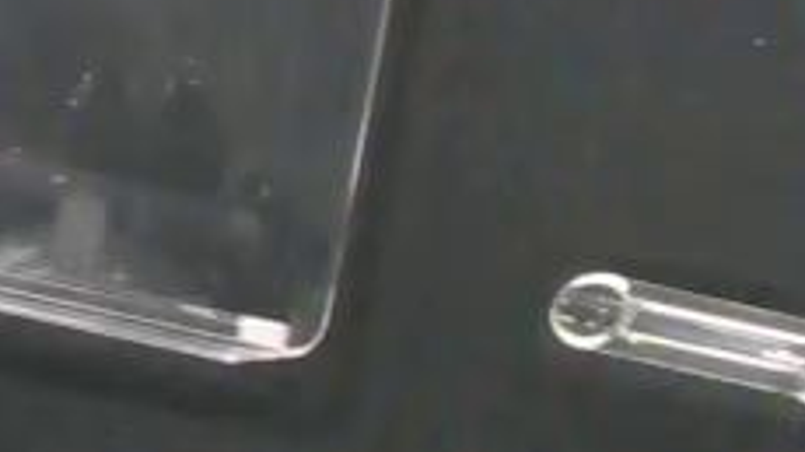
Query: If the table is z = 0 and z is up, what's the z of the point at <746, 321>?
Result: 0.0 centimeters.
